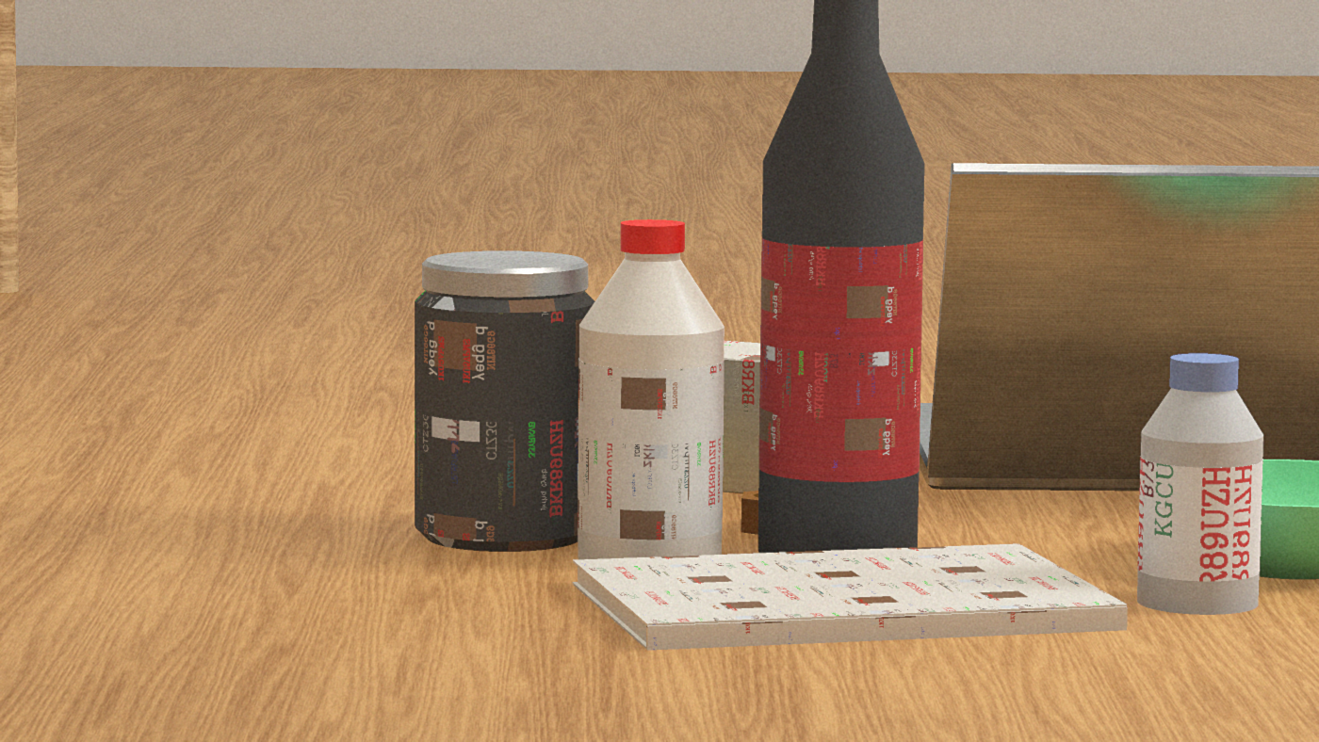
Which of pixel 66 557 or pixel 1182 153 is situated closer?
pixel 66 557

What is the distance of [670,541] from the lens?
6.189ft

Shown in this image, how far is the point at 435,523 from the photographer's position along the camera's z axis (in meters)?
1.938

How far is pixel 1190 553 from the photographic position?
1.797 meters

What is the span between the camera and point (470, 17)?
17.118 ft

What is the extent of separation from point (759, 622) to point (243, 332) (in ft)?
3.377

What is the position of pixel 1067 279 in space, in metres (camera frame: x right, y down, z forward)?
(0.203, -0.046, 2.021)

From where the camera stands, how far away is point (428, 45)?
5.222 metres

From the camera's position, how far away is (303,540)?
6.416ft

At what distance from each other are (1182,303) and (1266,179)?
0.285ft

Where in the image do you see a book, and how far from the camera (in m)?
[844,596], 1.776 m

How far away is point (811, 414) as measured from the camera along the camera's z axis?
6.224 feet

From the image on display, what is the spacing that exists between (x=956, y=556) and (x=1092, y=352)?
221 millimetres

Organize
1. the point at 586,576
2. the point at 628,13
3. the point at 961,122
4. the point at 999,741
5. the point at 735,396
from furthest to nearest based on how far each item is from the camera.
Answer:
1. the point at 628,13
2. the point at 961,122
3. the point at 735,396
4. the point at 586,576
5. the point at 999,741

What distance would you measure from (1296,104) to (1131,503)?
2.760 meters

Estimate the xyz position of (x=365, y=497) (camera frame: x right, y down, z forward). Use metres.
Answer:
(-0.150, 0.065, 2.076)

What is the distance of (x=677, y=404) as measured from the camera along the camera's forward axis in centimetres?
187.8

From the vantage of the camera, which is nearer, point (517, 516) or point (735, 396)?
point (517, 516)
